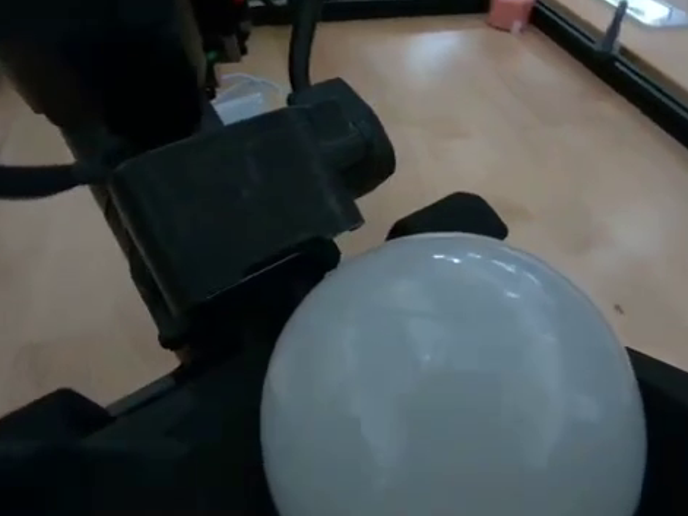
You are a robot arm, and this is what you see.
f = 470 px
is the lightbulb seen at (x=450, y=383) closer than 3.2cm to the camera No.
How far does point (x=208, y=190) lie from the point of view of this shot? ~10.3cm.
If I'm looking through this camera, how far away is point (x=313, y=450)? ~6.5cm.
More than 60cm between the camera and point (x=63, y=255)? No.
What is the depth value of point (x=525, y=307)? ~6.8cm.
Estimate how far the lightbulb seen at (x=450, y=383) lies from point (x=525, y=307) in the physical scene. ~1.6cm.
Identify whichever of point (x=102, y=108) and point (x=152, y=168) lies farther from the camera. Point (x=102, y=108).
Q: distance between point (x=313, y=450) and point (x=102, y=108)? ~12.7cm.
